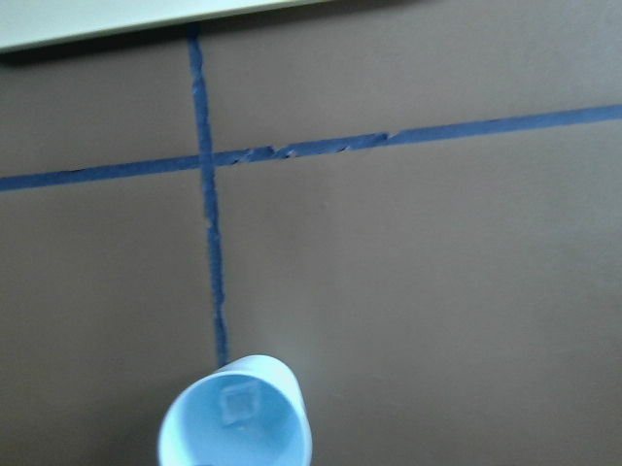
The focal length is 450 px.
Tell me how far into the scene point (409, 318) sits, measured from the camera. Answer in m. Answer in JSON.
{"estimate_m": 0.312}

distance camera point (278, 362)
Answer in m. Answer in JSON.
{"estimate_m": 0.306}

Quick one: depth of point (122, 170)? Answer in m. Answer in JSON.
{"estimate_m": 0.320}

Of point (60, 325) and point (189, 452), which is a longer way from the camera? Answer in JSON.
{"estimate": "point (60, 325)"}

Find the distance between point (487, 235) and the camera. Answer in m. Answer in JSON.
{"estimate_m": 0.312}

